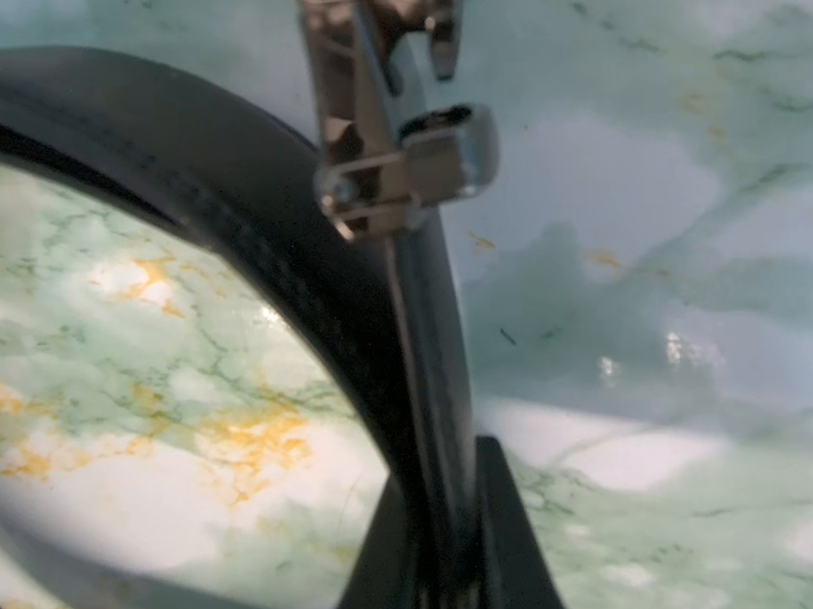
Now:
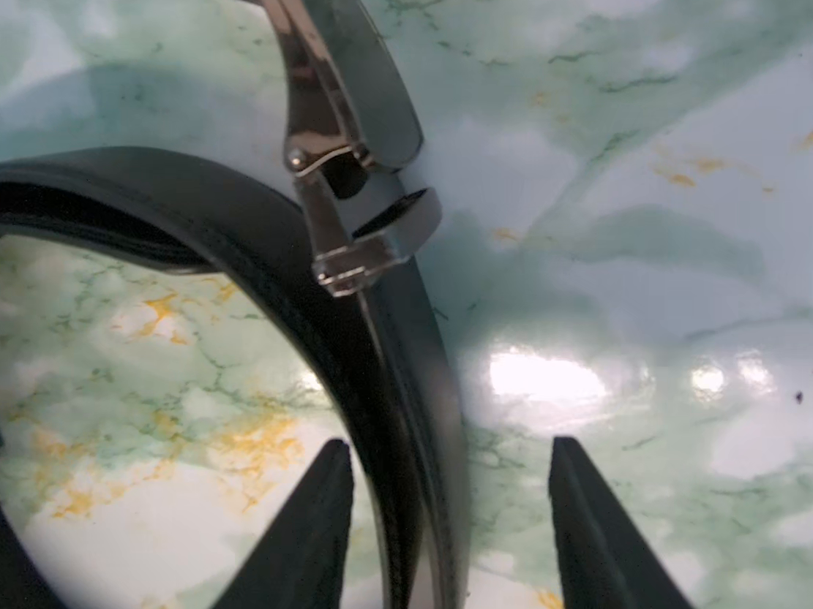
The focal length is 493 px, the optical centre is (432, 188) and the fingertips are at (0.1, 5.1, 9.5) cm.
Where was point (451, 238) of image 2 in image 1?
[538, 254]
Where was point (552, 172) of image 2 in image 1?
[686, 196]
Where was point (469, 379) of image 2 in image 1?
[526, 412]
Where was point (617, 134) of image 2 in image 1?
[782, 164]
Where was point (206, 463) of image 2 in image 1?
[192, 448]
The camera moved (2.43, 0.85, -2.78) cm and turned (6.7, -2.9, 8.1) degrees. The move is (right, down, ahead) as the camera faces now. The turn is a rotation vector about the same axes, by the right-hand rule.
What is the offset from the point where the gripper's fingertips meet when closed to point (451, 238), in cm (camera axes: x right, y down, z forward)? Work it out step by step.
Match in image 1: (538, 254)
Lens distortion: small
Corrected for the turn = (538, 254) rotated by (-6.7, 2.9, -8.1) degrees = (580, 297)
Shift in x = 580 − 451 = 129 px
Pixels from centre = 580 − 432 = 148 px
Depth = (focal length × move right − pixels from centre × move ahead) ÷ shift = (493 × 2.43 − 148 × (-2.78)) ÷ 129 = (1197.99 − (-411.44)) ÷ 129 = 1609.43 ÷ 129 = 12.5 cm
Right of the camera = (x − centre x) × depth ÷ focal length = (451 − 432) × 12.5 ÷ 493 = 0.5 cm
Down from the camera = (y − centre y) × depth ÷ focal length = (238 − 188) × 12.5 ÷ 493 = 1.3 cm
From the fingertips = (right, down, depth) − fingertips = (0.5, 1.3, 12.5) − (0.1, 5.1, 9.5) = (0.4, -3.8, 3.0) cm
If I closed now, would that point be between the fingertips? no
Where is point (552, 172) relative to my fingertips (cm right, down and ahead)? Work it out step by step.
Match in image 1: (686, 196)
Lens distortion: small
Corrected for the turn = (686, 196) rotated by (-6.7, 2.9, -8.1) degrees = (722, 216)
Shift in x = 722 − 552 = 170 px
Pixels from centre = 722 − 432 = 290 px
Depth = (focal length × move right − pixels from centre × move ahead) ÷ shift = (493 × 2.43 − 290 × (-2.78)) ÷ 170 = (1197.99 − (-806.2)) ÷ 170 = 2004.19 ÷ 170 = 11.8 cm
Right of the camera = (x − centre x) × depth ÷ focal length = (552 − 432) × 11.8 ÷ 493 = 2.9 cm
Down from the camera = (y − centre y) × depth ÷ focal length = (172 − 188) × 11.8 ÷ 493 = -0.4 cm
From the fingertips = (right, down, depth) − fingertips = (2.9, -0.4, 11.8) − (0.1, 5.1, 9.5) = (2.8, -5.5, 2.3) cm
If I closed now, would that point be between the fingertips? no
